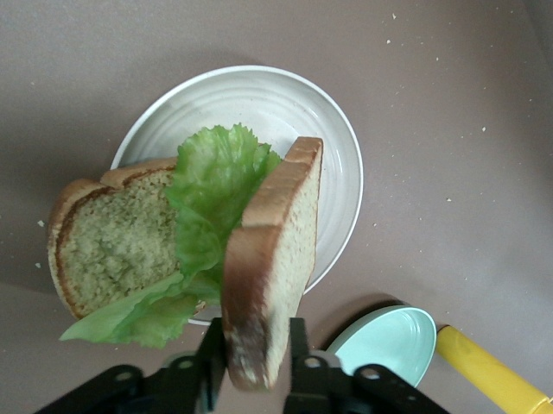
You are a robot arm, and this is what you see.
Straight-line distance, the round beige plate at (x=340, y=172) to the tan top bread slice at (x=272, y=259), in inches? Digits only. 7.4
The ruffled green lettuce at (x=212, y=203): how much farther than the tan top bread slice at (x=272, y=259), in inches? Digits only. 2.5
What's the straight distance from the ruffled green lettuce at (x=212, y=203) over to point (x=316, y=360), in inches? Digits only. 3.9
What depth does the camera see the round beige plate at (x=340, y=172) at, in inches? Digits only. 11.5
